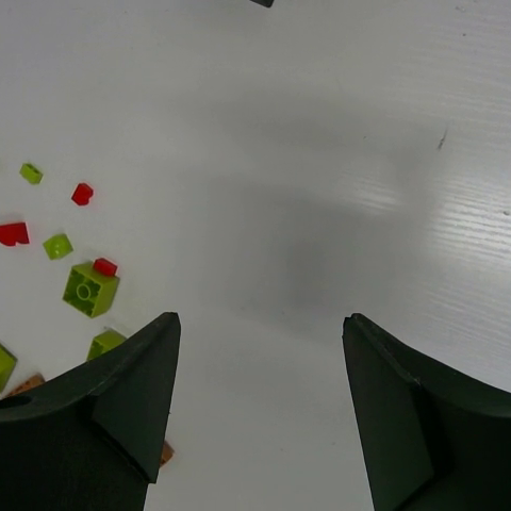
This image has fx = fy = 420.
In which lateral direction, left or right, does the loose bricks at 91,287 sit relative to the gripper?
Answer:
To reach the loose bricks at 91,287, the hand has to go left.
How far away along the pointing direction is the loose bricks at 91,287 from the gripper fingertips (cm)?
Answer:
The axial distance from the jaws to the loose bricks at 91,287 is 11.9 centimeters.
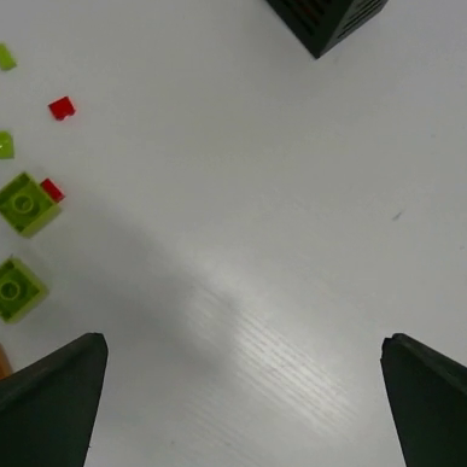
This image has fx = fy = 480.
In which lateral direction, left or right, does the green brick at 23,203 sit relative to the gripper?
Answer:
To reach the green brick at 23,203, the hand has to go left.
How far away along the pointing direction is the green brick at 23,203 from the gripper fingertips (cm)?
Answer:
The axial distance from the jaws to the green brick at 23,203 is 16.8 centimeters.
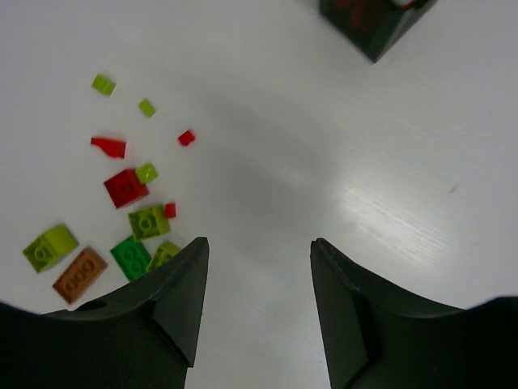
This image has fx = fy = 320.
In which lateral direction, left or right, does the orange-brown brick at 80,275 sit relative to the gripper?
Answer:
To reach the orange-brown brick at 80,275, the hand has to go left.
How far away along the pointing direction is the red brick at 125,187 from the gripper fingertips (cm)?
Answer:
The axial distance from the jaws to the red brick at 125,187 is 14.4 centimeters.
